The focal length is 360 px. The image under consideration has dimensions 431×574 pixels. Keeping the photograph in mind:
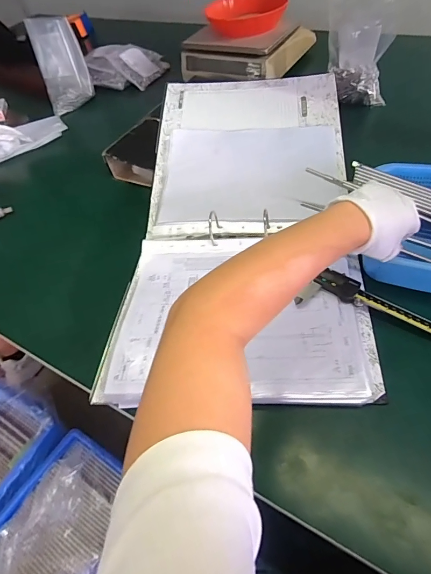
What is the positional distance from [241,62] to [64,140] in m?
0.48

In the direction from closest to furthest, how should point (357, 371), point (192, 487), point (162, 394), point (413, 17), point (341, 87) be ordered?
point (192, 487) < point (162, 394) < point (357, 371) < point (341, 87) < point (413, 17)

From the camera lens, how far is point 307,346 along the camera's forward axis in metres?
0.43

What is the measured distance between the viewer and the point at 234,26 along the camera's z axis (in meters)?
0.83

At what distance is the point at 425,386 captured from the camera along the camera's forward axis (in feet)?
1.34

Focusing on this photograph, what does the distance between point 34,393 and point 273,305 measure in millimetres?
1037

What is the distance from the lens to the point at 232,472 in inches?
7.26

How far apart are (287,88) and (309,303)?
0.46m

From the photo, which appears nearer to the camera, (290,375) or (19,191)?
(290,375)

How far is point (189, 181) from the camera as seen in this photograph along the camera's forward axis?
0.61 meters

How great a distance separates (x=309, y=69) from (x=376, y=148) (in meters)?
0.46

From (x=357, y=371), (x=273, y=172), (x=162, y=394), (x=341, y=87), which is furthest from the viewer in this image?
(x=341, y=87)

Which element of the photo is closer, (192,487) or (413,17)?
(192,487)

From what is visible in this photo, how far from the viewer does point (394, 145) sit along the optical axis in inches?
48.84

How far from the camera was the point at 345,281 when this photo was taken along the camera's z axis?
45.9 cm

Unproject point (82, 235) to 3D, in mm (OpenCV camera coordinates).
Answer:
(-246, -100, 698)

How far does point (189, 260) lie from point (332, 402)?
27.9cm

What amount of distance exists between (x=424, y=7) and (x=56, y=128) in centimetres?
120.3

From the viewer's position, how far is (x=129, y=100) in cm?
101.5

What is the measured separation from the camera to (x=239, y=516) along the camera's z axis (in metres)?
0.17

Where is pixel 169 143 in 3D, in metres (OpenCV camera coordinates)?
(-0.083, -0.271, 0.663)

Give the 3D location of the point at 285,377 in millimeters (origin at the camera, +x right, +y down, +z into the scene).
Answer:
(83, 103, 415)
